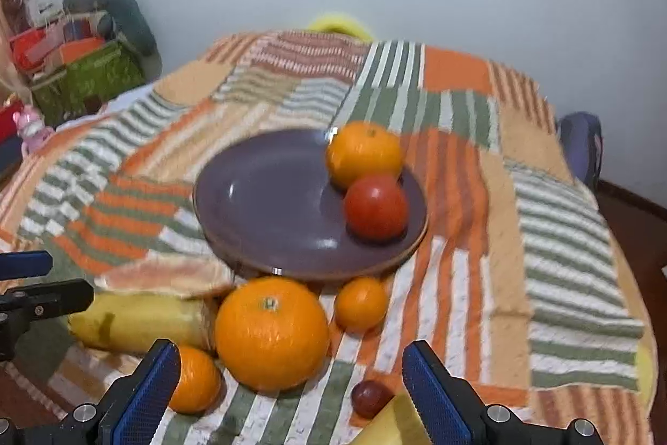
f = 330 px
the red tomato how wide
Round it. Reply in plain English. About 5 centimetres.
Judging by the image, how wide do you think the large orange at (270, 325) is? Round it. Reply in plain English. About 6 centimetres.
